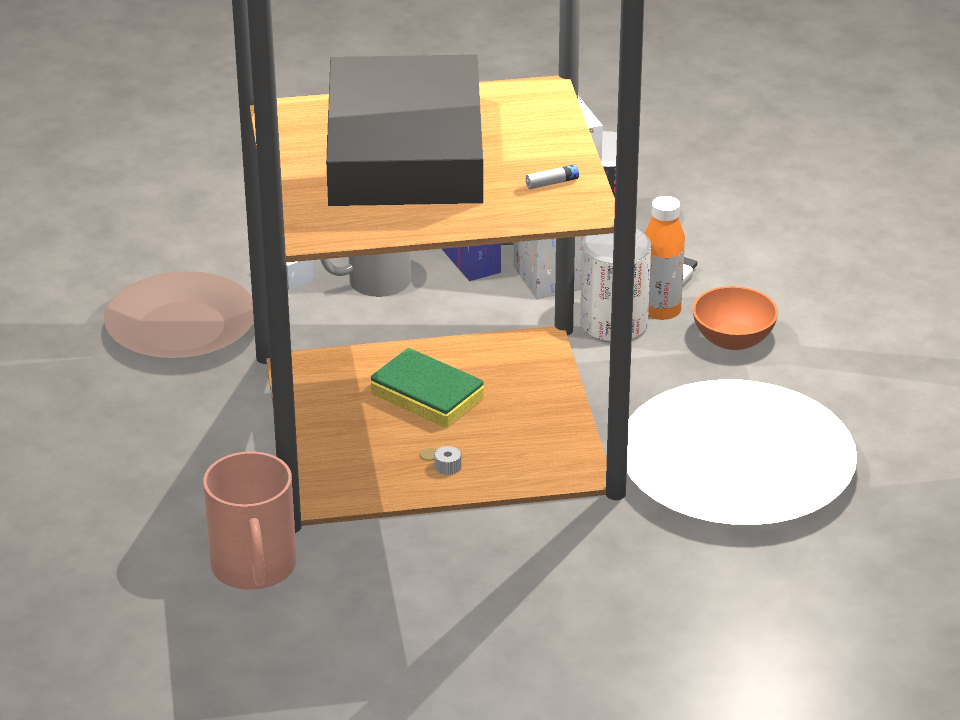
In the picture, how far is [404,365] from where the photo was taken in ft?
8.817

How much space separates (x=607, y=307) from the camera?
2.743m

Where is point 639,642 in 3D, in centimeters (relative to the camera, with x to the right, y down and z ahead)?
(14.9, 26.3, 238.3)

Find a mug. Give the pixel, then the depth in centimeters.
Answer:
(250, 520), 239.2 centimeters

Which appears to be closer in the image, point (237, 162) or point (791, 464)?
point (791, 464)

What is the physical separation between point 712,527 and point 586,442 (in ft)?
0.577

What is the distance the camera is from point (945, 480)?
8.456 ft

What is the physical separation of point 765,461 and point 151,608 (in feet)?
2.097

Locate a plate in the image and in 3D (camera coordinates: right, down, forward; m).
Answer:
(739, 452), at (0.265, 0.094, 2.609)

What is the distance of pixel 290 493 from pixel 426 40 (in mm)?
1060

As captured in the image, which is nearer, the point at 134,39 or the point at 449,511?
the point at 449,511

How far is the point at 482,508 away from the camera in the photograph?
2544mm

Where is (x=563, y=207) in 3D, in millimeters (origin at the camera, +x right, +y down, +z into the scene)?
(78, -143, 2402)

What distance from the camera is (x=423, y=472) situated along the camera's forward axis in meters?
2.580

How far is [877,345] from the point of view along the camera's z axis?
276.7 centimetres

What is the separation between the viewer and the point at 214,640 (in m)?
2.388

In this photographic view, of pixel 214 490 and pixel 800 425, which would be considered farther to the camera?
pixel 800 425

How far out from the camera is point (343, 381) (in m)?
2.706

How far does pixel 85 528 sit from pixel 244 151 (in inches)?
16.23
